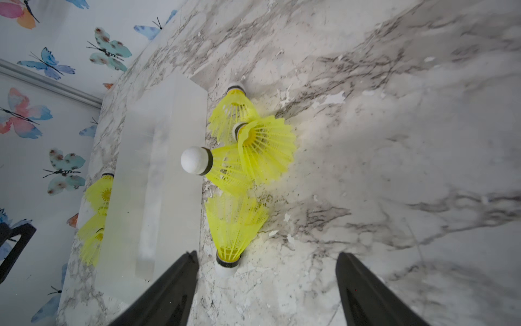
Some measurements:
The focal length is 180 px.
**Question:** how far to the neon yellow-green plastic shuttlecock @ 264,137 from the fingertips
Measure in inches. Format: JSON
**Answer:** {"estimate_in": 5.4}

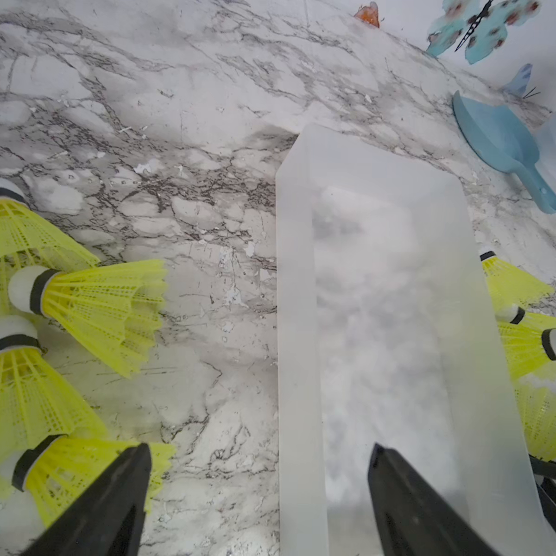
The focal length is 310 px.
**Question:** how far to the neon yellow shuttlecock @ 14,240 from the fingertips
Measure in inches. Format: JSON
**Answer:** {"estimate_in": 6.0}

